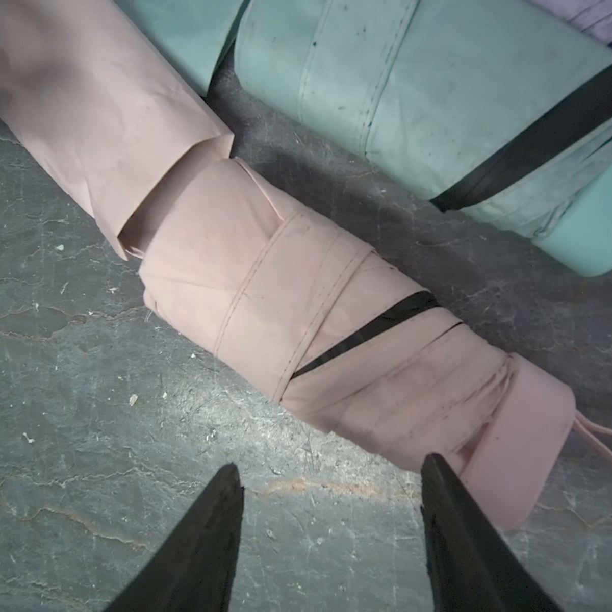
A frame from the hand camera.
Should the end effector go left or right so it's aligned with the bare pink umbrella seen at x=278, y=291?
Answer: Left
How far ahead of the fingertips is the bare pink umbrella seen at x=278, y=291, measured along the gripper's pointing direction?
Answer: 4.6 cm
